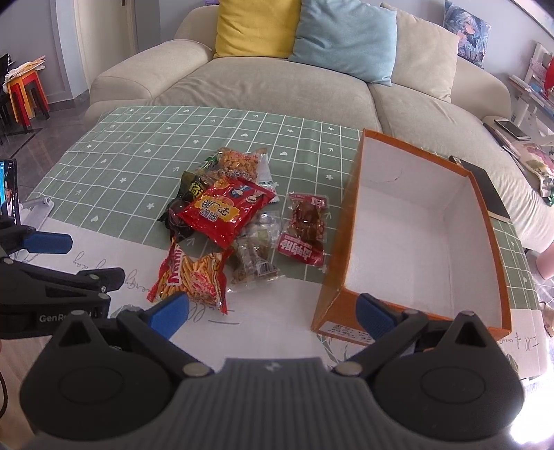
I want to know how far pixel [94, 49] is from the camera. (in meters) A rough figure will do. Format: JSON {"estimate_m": 1.49}
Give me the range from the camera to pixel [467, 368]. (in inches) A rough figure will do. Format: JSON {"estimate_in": 2}
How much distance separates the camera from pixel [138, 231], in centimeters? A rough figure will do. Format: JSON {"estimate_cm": 36}
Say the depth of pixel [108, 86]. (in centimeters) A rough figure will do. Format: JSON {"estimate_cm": 68}
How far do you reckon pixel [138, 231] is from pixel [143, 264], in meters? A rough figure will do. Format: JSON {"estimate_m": 0.06}
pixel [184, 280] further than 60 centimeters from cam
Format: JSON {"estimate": false}
